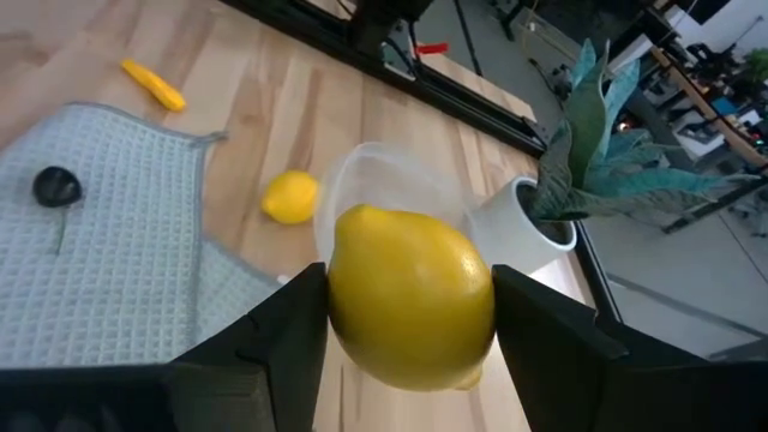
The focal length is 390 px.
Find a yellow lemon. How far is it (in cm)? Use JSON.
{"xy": [409, 274], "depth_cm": 8.9}
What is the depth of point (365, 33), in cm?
50.2
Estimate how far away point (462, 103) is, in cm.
60.0
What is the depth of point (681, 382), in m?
0.05
